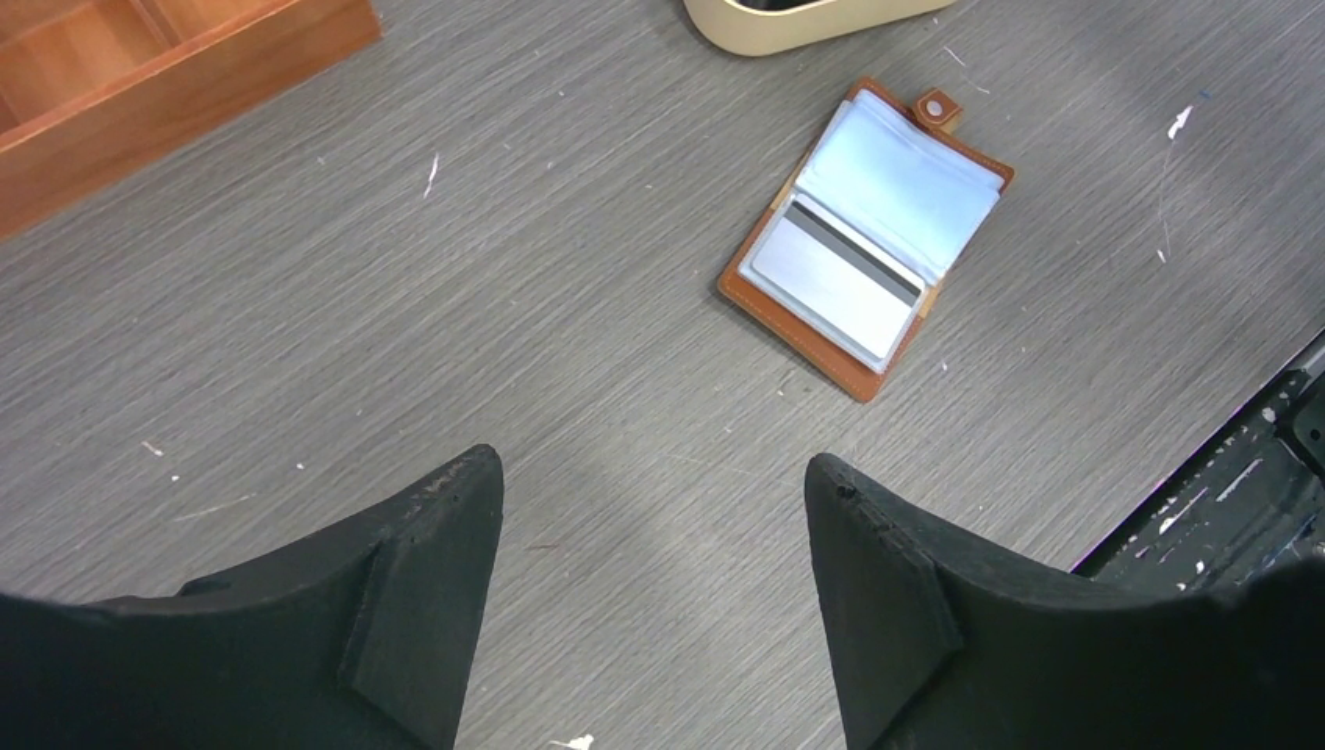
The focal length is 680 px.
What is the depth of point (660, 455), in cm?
34.3
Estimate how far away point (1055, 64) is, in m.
0.408
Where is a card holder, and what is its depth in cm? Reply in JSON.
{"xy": [839, 264], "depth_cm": 35.8}
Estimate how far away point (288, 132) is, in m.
0.344
